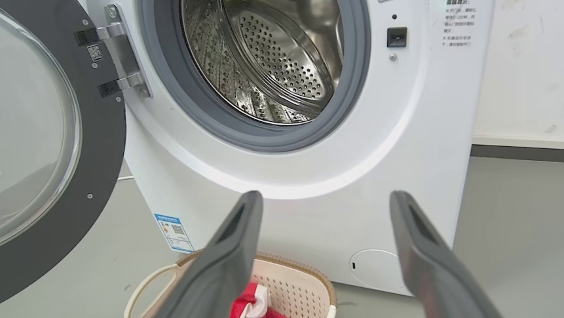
If I'm looking through this camera, how far away is the small blue label seen at (172, 232)? Around 74.3 centimeters
From the camera, how far is point (373, 214)? Around 49.4 centimeters
Estimate the distance between the camera and the metal hinge seen at (124, 48). Around 53.8 centimeters
Of point (433, 63) and point (377, 94), which is a longer way from the camera? Point (377, 94)
depth from camera for point (242, 111) Around 59.4 centimeters
